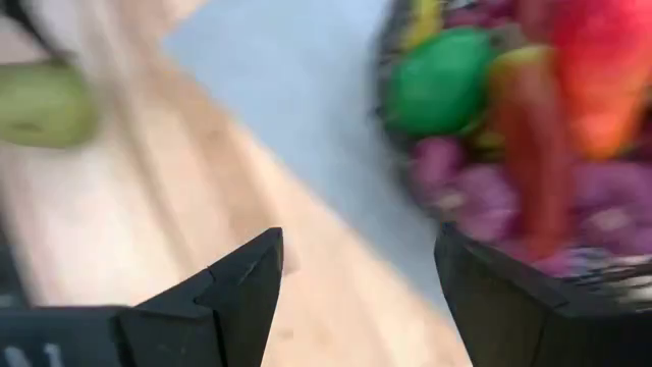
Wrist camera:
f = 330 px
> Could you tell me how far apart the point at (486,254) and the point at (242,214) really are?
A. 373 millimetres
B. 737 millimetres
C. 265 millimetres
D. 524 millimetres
C.
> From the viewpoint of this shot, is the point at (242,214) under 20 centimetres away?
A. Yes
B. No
B.
